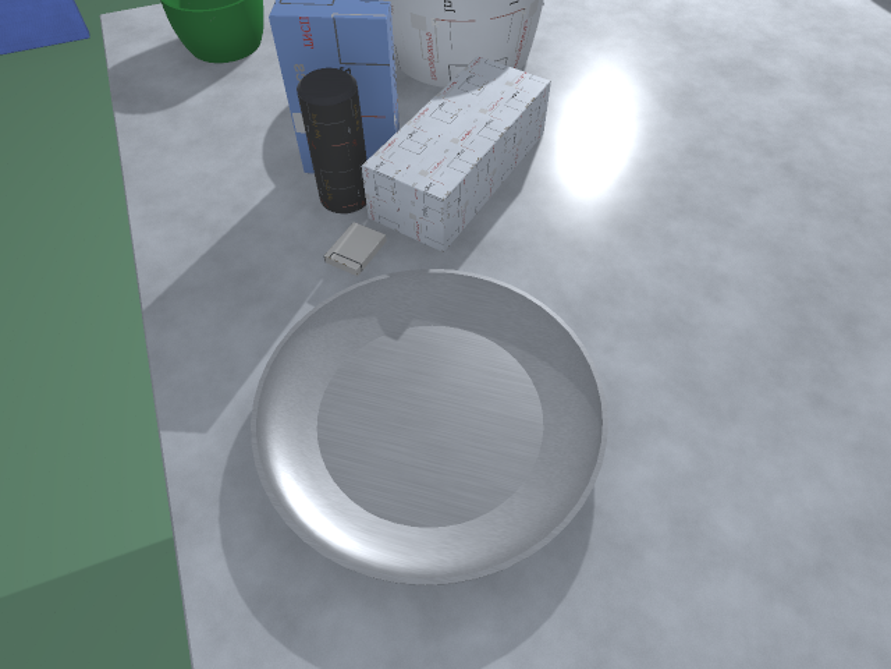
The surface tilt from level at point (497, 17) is 86 degrees.
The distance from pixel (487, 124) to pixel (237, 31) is 14.5 inches.
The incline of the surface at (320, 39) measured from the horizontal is 90 degrees.
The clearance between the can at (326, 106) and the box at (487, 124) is 0.4 inches.
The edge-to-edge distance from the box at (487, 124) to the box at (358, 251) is 0.7 inches.
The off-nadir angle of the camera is 36 degrees.
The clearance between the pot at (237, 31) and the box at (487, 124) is 11.4 inches.
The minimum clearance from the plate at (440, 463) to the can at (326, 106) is 4.4 inches.
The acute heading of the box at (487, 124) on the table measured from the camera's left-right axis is 58 degrees.
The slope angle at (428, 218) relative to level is 90 degrees.
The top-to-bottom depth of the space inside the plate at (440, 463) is 0.9 inches.
